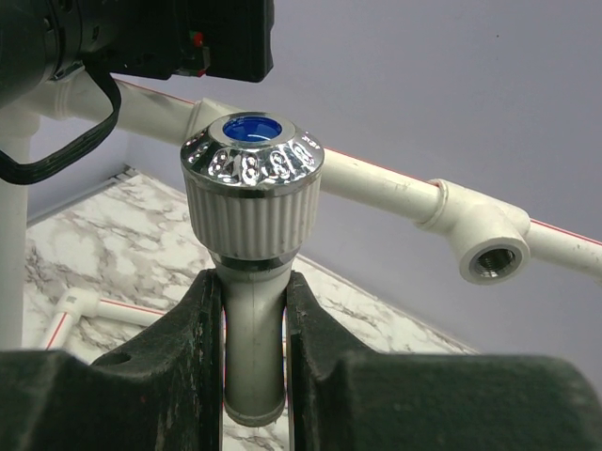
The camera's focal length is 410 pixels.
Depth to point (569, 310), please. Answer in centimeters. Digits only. 73.8
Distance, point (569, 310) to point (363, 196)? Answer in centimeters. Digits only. 67.4
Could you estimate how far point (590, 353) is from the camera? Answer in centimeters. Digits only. 76.0
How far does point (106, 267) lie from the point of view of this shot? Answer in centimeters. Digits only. 61.4
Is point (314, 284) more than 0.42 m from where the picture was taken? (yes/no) Yes
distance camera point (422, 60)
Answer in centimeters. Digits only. 63.4
